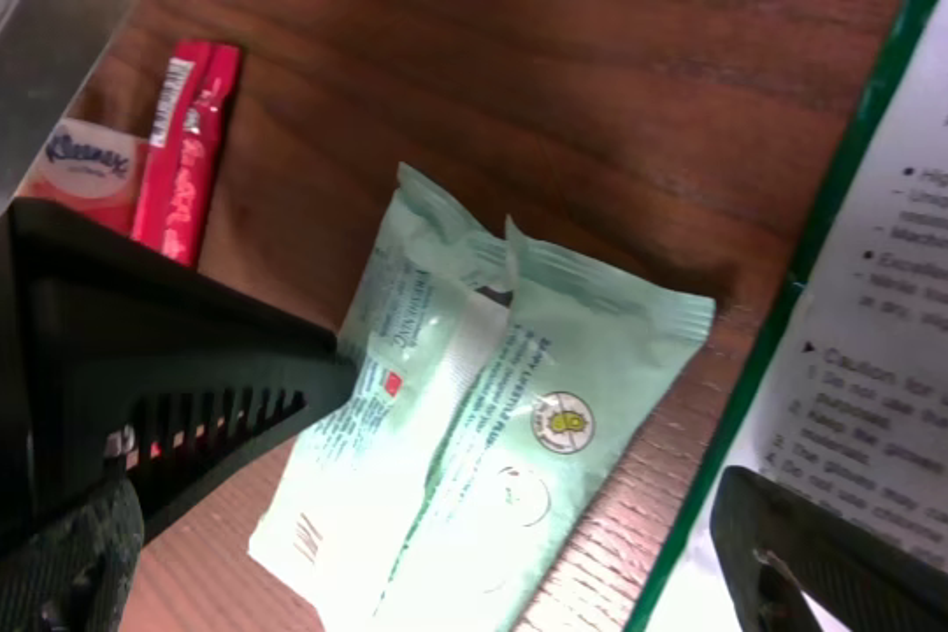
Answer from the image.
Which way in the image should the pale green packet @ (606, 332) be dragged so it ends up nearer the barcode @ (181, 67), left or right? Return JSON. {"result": "left"}
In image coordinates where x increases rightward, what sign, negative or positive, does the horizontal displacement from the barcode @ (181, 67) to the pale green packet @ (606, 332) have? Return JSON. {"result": "positive"}
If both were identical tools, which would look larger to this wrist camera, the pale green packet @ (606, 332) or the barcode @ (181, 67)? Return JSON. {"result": "the pale green packet"}
